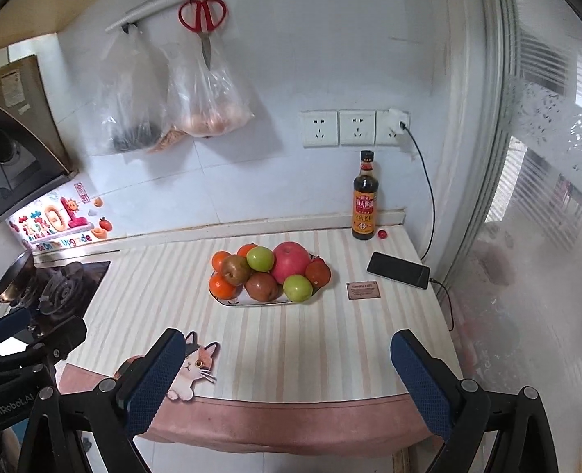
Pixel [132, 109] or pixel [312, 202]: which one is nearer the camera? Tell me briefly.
Pixel [132, 109], by the look of it.
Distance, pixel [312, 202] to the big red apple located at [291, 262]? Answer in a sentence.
My estimate is 22.4 cm.
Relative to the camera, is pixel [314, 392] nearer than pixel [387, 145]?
yep
